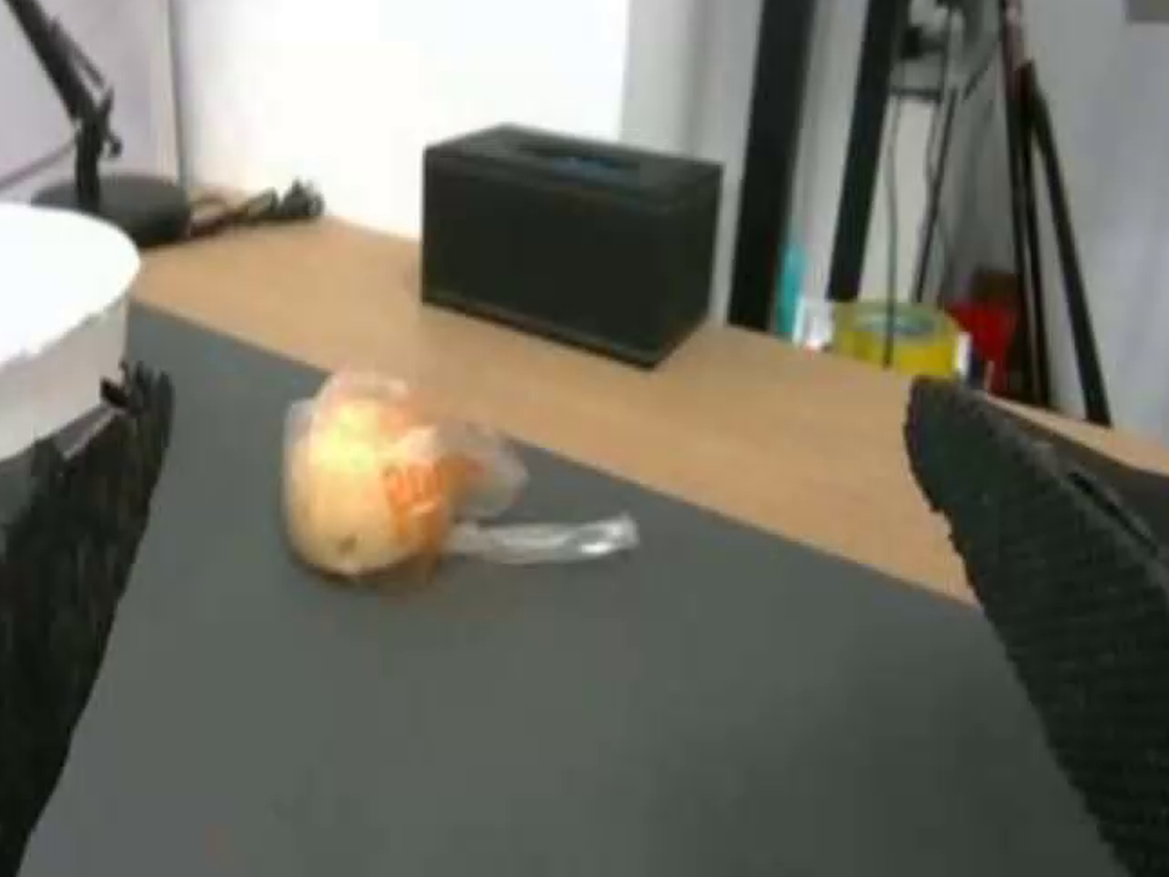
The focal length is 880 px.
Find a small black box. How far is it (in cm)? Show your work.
Location: (566, 238)
Edges: (424, 216), (711, 271)
Size in pixels = sqrt((711 - 424)**2 + (271 - 216)**2) = 292 px
Real size ~ 22.1 cm
Depth = focal length * real size / size in pixels = 880 * 22.1 / 292 = 66.6 cm
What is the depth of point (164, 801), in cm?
31.8
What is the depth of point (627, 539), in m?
0.443
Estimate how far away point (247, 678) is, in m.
0.368
